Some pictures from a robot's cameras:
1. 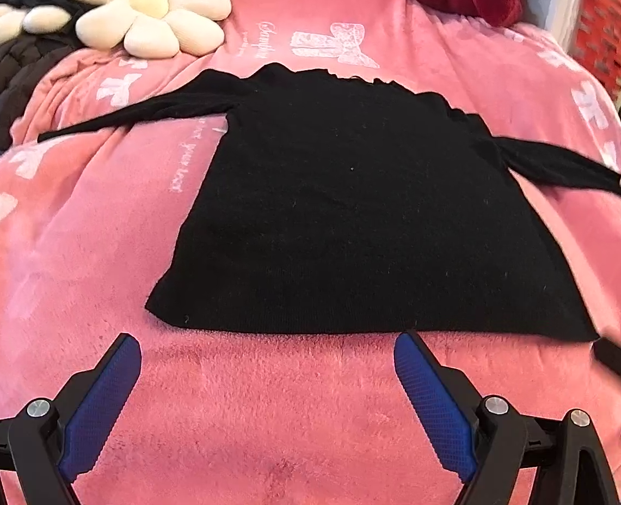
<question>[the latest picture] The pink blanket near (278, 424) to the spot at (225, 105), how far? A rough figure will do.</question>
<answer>403mm</answer>
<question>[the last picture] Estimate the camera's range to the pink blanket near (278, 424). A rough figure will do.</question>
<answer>179mm</answer>
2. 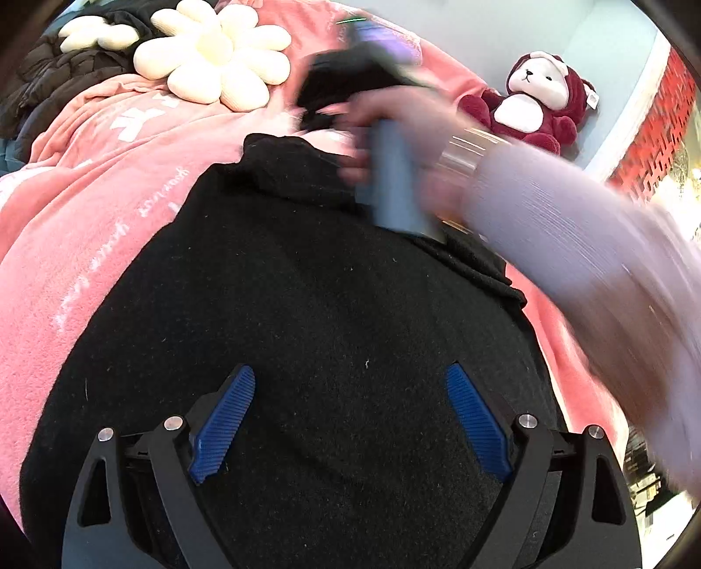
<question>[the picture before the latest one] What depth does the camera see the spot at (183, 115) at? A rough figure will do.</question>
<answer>428mm</answer>
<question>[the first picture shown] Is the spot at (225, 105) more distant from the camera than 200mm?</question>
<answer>yep</answer>
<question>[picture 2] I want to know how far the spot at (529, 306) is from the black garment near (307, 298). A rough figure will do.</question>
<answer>456mm</answer>
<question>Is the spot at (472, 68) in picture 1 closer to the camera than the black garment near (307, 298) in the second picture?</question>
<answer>nope</answer>
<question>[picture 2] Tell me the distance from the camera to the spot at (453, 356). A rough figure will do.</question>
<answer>183mm</answer>
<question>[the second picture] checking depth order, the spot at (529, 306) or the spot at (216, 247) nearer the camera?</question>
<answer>the spot at (216, 247)</answer>
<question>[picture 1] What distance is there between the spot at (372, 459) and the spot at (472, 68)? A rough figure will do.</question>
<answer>839mm</answer>
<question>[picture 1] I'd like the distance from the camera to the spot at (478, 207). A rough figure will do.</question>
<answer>323mm</answer>
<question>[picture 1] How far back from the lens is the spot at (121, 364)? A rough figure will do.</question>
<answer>88mm</answer>
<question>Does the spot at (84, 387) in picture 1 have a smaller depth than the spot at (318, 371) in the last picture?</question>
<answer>yep</answer>
